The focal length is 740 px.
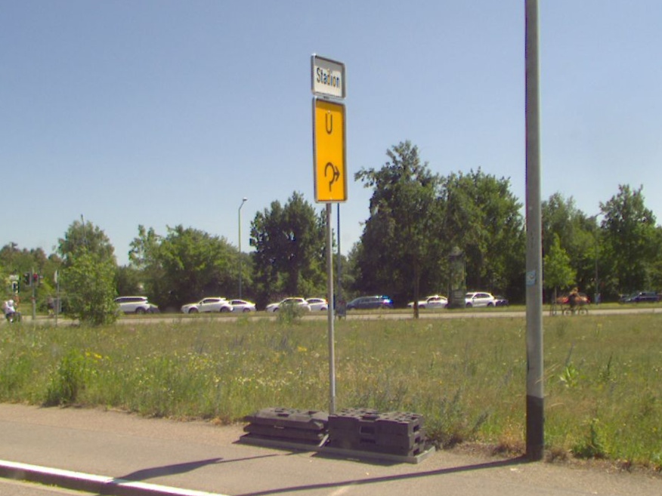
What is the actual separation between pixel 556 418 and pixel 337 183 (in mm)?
3393

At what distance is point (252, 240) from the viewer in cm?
7002

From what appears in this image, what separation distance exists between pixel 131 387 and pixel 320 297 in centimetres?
6812

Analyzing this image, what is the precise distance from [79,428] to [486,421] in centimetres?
438

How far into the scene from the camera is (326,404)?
28.9 feet

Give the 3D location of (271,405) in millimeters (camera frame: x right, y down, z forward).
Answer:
(-717, 1822, 8771)

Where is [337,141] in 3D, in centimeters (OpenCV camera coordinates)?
(5, -98, 723)

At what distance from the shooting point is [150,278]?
233 ft

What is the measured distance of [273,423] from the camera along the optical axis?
23.3 feet

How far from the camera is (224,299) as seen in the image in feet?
204

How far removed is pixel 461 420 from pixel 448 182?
132 ft

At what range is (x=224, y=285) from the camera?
74.3m

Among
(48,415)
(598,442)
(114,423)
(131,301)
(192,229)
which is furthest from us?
(192,229)

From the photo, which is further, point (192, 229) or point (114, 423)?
point (192, 229)

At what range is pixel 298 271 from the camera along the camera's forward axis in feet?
238

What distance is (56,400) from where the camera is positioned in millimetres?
9617

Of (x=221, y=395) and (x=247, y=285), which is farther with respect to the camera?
(x=247, y=285)

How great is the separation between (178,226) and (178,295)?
8.72m

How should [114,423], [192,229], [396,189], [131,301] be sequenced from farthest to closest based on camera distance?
1. [192,229]
2. [131,301]
3. [396,189]
4. [114,423]

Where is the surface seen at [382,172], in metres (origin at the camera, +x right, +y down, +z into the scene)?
(3.11, -4.43, 46.53)

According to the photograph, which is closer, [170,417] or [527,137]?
[527,137]

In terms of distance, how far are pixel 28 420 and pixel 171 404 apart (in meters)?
1.70

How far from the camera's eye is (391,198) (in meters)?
46.3
